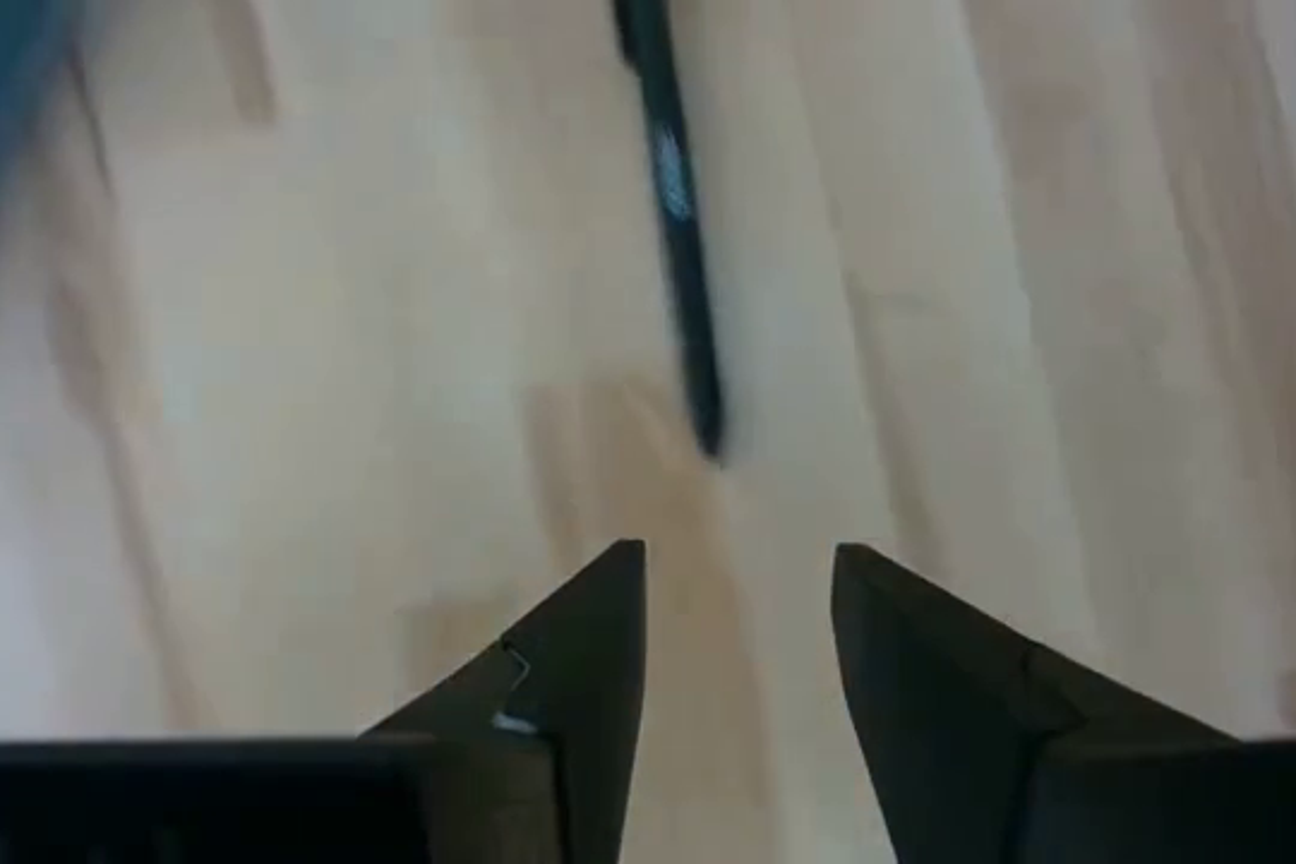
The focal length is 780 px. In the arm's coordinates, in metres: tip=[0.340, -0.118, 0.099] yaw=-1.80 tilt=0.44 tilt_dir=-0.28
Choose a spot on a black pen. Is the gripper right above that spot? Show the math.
Black pen: pixel (670, 171)
Going straight down, the gripper lands at: (701, 548)
Gap right in the image: about -0.008 m
Gap up in the image: about 0.094 m
Image right, in the arm's axes = (cos(yaw), sin(yaw)) = (cos(-1.80), sin(-1.80)) = (-0.227, -0.974)
Image up, in the arm's axes = (-sin(yaw), cos(yaw)) = (0.974, -0.227)
Move = gap right * image right + gap up * image up = -0.008 * (-0.227, -0.974) + 0.094 * (0.974, -0.227) = (0.093, -0.014) m
Target = tip + move = (0.340, -0.118) + (0.093, -0.014) = (0.433, -0.132) m
Length of the move = sqrt(0.093^2 + (-0.014)^2) = 0.094 m
Lined up (within 0.02 m)? 0.094 >= 0.02, so no
